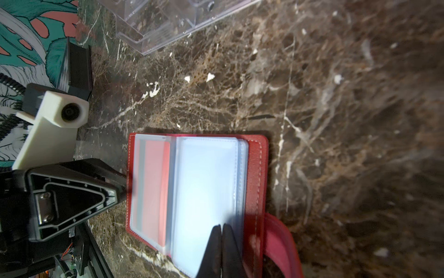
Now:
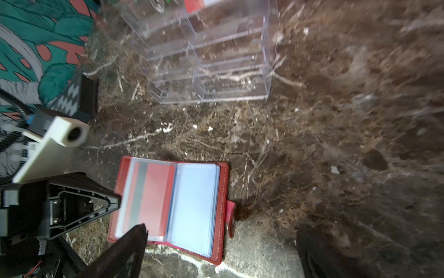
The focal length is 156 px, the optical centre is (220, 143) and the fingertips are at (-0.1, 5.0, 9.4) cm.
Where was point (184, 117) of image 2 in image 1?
[172, 67]
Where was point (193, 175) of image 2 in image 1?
[197, 158]
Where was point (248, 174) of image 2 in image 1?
[287, 160]
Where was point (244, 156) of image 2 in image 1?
[278, 121]
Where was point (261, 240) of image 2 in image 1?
out of view
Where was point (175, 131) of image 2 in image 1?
[163, 92]
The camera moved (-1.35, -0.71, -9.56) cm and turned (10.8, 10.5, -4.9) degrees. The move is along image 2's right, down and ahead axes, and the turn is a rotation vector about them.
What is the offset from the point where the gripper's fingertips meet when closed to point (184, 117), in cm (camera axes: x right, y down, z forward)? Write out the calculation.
In image 1: (172, 67)
Lens distortion: small
With the camera's turn undone = (172, 67) rotated by (-10.8, -10.5, 4.9) degrees = (149, 92)
Parallax in x = 149 - 184 = -35 px
Pixels from centre = 149 - 220 = -71 px
Depth = (focal length · move right - pixels from centre · move ahead) / parallax = (156 · (-1.35) - (-71) · (-9.56)) / (-35) = (-210.6 - 678.76) / (-35) = -889.36 / (-35) = 25.4 cm
Right of the camera ≈ -5.8 cm
Down from the camera ≈ -4.0 cm
Offset = (right, down, depth) - fingertips = (-5.8, -4.0, 25.4) - (-0.1, 5.0, 9.4) = (-5.7, -9.0, 16.0) cm
If I closed now, would that point be between the fingertips? no
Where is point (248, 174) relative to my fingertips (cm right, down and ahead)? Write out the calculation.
In image 1: (287, 160)
Lens distortion: small, but non-square pixels can throw off triangulation
Depth ≈ 18.1 cm
Right of the camera ≈ 3.2 cm
Down from the camera ≈ 3.4 cm
Offset = (right, down, depth) - fingertips = (3.2, 3.4, 18.1) - (-0.1, 5.0, 9.4) = (3.3, -1.6, 8.7) cm
If I closed now, would that point be between the fingertips? no
